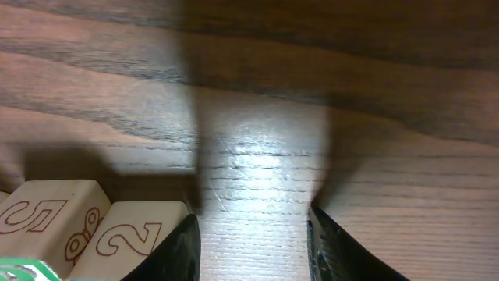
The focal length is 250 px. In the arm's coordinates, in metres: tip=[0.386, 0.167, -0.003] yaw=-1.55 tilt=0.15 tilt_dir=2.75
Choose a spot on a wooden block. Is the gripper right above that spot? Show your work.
Wooden block: at (139, 222)
Where the gripper would land: (247, 218)
Gap right in the picture: about -0.038 m
Gap up in the picture: about 0.009 m
Picture right, in the arm's axes = (cos(yaw), sin(yaw)) = (cos(-1.55), sin(-1.55)) = (0.021, -1.000)
Picture up, in the arm's axes = (-sin(yaw), cos(yaw)) = (1.000, 0.021)
Move = gap right * picture right + gap up * picture up = -0.038 * (0.021, -1.000) + 0.009 * (1.000, 0.021) = (0.008, 0.038) m
Goal = tip + move = (0.386, 0.167) + (0.008, 0.038) = (0.394, 0.205) m
Length of the move = sqrt(0.008^2 + 0.038^2) = 0.039 m
Lined up (within 0.02 m)? 0.039 >= 0.02, so no
